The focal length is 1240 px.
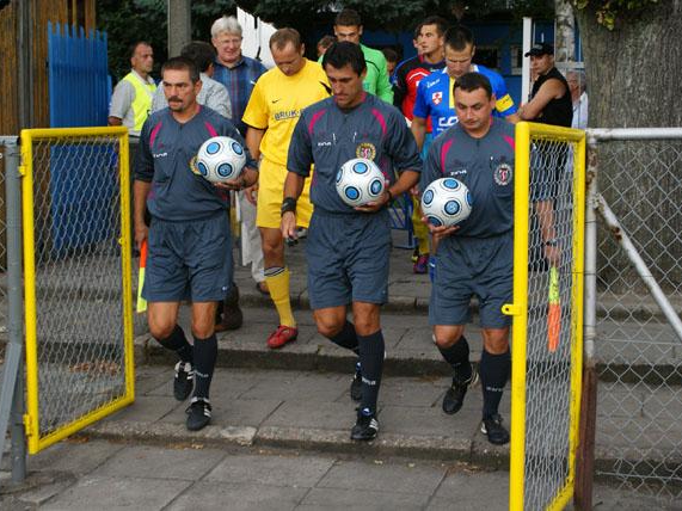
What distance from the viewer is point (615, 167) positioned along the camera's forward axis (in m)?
8.41

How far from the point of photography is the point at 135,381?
305 inches

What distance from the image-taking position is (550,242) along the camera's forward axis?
16.6 feet

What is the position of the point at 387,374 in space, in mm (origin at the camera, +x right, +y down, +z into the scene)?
(288, 735, 7649)

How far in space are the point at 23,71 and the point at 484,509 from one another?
6470 millimetres

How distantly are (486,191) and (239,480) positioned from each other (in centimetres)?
187

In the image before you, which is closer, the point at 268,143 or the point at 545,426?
the point at 545,426

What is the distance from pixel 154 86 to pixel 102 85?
0.48 meters

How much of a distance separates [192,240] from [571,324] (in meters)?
2.28

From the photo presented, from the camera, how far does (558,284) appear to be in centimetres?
516

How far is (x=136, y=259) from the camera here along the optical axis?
10338 mm

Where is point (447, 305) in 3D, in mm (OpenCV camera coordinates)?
(539, 251, 6271)

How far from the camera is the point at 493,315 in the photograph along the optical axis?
242 inches

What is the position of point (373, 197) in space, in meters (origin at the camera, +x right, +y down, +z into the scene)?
(0.16, -0.29, 6.23)

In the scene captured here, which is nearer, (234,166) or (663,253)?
(234,166)

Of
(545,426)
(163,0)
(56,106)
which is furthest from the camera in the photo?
(163,0)

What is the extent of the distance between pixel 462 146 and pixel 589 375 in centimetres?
142

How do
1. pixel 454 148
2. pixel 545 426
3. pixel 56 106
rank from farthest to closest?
pixel 56 106 > pixel 454 148 > pixel 545 426

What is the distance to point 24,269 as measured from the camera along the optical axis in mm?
6092

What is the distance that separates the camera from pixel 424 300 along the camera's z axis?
346 inches

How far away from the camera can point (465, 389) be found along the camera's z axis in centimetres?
677

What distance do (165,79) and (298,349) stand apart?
2.05 meters
